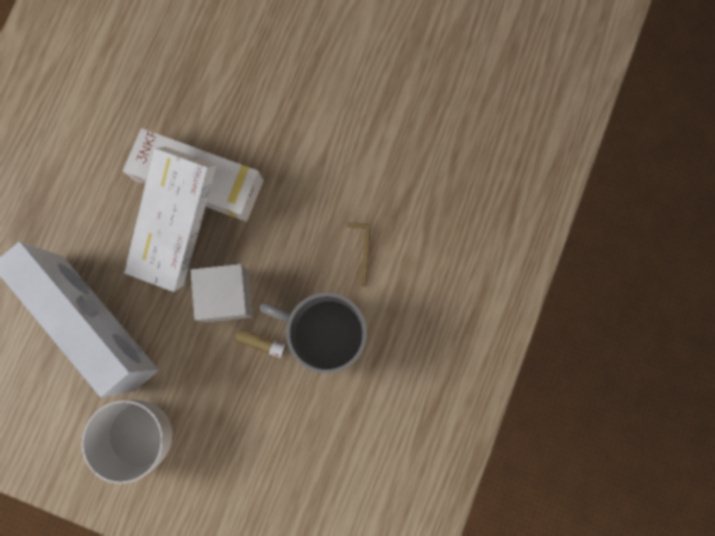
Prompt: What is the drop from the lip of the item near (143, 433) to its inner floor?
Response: 5.2 cm

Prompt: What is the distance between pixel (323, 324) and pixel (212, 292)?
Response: 11.8 cm

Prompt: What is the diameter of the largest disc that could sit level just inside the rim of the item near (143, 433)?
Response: 7.3 cm

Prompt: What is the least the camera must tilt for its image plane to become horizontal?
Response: 7°

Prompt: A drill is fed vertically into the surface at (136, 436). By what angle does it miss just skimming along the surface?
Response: 90°

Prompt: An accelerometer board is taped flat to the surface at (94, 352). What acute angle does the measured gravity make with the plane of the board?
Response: 90°

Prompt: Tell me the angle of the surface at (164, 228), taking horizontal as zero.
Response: 24°

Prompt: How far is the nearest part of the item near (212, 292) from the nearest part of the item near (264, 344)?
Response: 1.1 cm

